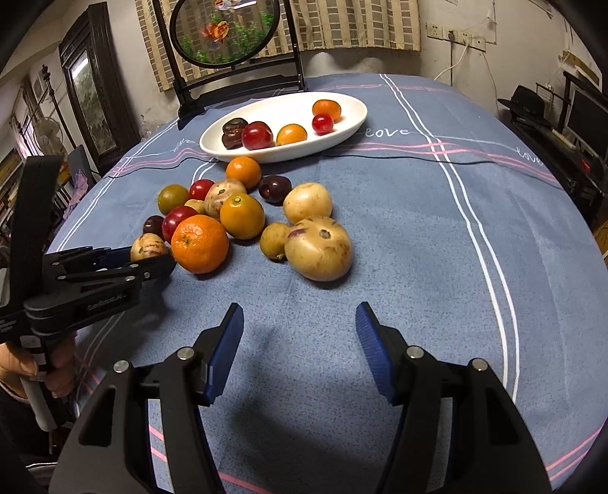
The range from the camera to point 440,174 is 21 centimeters.
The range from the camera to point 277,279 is 17 centimeters.
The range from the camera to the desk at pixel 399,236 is 17 centimeters.
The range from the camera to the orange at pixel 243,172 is 23 centimeters.
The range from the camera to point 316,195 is 17 centimeters.
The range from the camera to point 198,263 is 16 centimeters.
